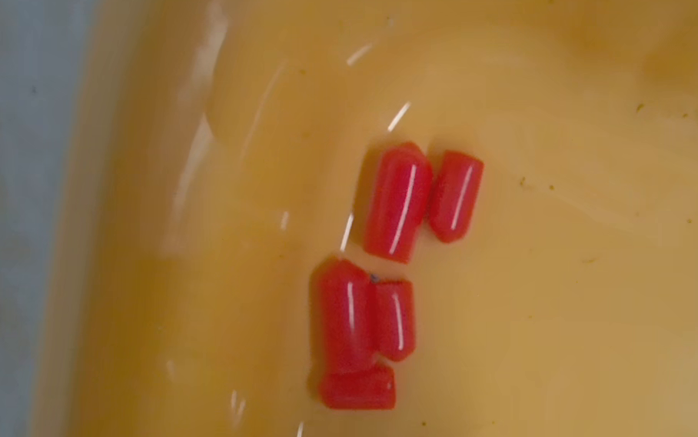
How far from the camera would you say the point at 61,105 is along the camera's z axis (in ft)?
0.473

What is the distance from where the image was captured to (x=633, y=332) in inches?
4.27

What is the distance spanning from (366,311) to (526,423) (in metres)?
0.047

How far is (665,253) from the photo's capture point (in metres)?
0.107

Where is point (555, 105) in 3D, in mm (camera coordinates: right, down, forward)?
(46, -23, 114)

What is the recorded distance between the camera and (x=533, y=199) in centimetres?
11.5

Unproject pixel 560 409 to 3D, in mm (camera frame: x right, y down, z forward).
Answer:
(51, 43, 113)

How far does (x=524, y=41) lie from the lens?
11.5 cm

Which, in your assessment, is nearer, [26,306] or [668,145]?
[668,145]

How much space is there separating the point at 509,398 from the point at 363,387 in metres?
0.036

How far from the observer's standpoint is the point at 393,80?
0.403 feet

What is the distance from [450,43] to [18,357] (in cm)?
12.8

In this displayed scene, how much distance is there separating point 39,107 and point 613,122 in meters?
0.130

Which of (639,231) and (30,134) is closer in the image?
(639,231)

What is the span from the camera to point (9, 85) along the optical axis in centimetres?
14.7

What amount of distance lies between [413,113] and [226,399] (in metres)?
0.080

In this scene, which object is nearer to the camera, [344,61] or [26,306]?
[344,61]

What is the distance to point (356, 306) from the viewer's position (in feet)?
0.401

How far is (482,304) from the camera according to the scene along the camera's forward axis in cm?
11.8

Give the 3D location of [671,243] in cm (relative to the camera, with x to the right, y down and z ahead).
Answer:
(7.4, 0.4, 10.7)

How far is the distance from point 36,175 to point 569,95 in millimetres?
124
